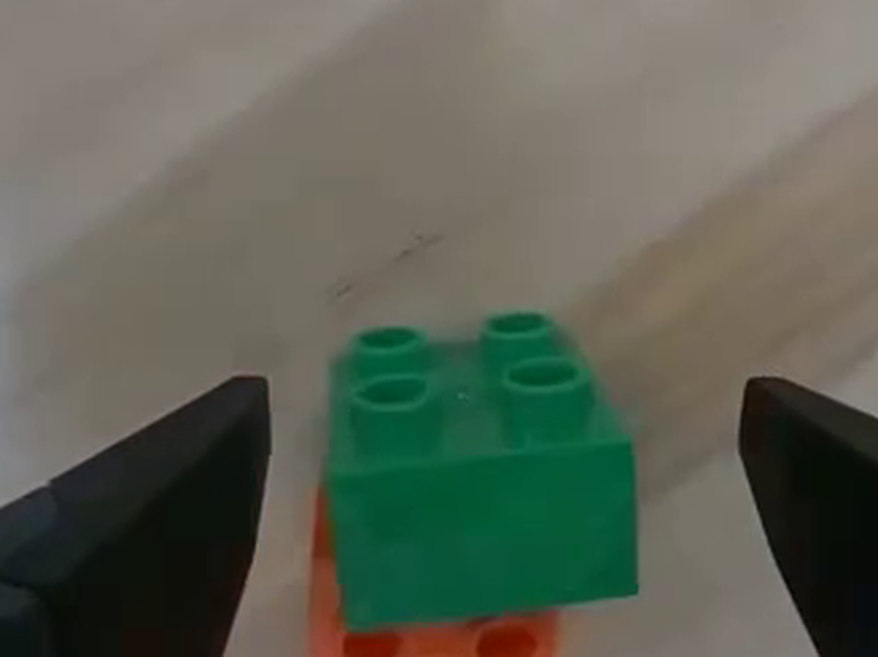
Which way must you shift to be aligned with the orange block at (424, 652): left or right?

Left.

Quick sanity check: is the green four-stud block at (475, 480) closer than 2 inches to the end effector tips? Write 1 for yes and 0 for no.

1

